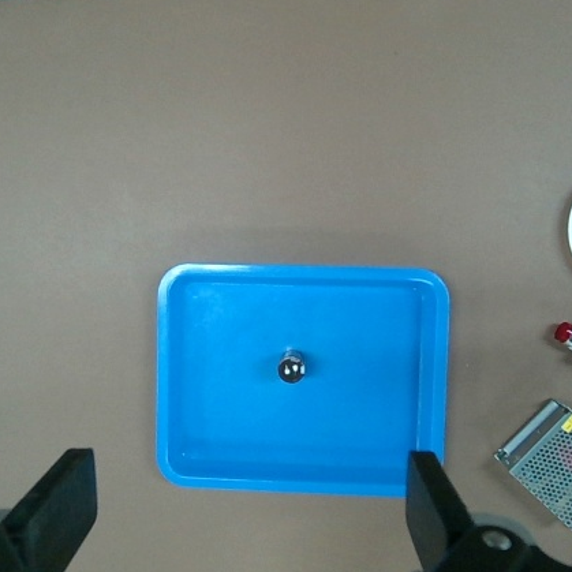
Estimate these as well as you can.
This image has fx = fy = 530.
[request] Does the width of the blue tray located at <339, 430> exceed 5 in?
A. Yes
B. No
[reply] A
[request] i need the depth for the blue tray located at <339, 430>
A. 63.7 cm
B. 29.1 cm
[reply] A
